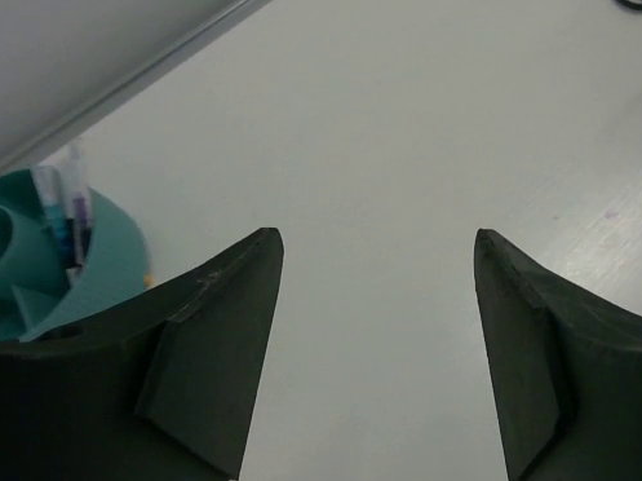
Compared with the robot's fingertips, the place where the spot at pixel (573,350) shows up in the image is lower.
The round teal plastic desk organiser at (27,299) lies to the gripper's left.
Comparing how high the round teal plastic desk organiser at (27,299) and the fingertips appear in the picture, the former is lower.
